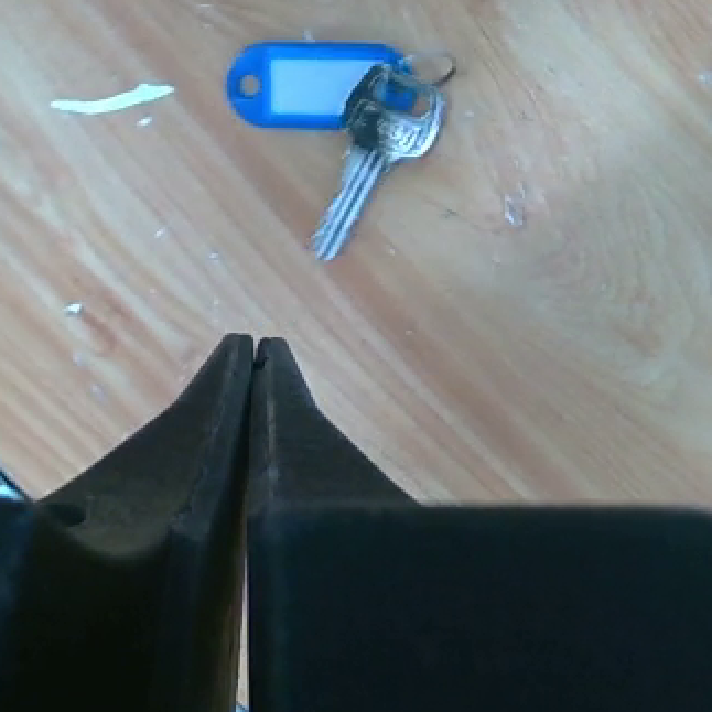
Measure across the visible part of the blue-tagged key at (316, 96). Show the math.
Actual size ≈ 2.2 cm
Edges: (316, 42), (316, 128)
Size in the image = 128 - 42 = 86 px
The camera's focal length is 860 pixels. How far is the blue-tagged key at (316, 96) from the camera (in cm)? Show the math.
Distance from the camera = focal length × actual size / size in the image = 860 × 2.2 / 86 = 22.0 cm
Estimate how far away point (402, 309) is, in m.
0.237
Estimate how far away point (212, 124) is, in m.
0.232
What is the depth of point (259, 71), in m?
0.225
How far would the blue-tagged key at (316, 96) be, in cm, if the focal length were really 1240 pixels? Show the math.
Distance from the camera = focal length × actual size / size in the image = 1240 × 2.2 / 86 = 31.7 cm
